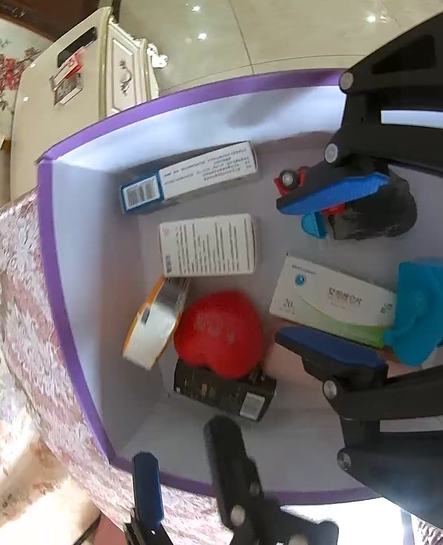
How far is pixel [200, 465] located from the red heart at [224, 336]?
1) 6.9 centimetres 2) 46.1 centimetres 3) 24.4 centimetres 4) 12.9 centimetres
4)
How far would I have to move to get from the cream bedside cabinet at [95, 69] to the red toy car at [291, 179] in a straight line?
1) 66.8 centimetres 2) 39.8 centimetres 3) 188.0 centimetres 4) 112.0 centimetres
1)
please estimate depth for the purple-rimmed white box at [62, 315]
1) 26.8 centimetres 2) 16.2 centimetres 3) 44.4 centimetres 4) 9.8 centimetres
2)
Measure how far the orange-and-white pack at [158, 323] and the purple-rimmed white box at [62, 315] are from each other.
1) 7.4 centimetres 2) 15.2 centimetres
1)
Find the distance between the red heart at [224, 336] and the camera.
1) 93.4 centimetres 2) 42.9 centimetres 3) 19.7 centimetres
3)
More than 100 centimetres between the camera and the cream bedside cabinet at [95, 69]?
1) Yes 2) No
2)
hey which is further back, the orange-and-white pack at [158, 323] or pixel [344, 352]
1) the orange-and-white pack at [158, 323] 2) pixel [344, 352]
1)
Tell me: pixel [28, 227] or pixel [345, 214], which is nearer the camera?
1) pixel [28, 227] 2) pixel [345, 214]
2)
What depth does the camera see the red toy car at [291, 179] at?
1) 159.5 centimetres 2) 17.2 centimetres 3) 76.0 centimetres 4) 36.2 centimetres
2)
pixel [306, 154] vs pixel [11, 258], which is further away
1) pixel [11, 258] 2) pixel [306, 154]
1)
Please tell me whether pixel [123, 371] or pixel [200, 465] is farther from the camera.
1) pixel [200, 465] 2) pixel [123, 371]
2)
